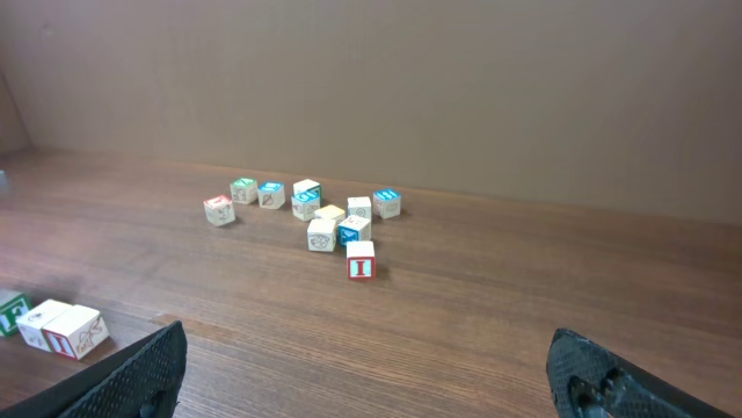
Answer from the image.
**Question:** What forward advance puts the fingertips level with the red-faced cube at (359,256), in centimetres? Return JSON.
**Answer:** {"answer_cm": 27}

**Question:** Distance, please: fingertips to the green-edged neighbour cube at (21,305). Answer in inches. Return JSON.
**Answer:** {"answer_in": 16}

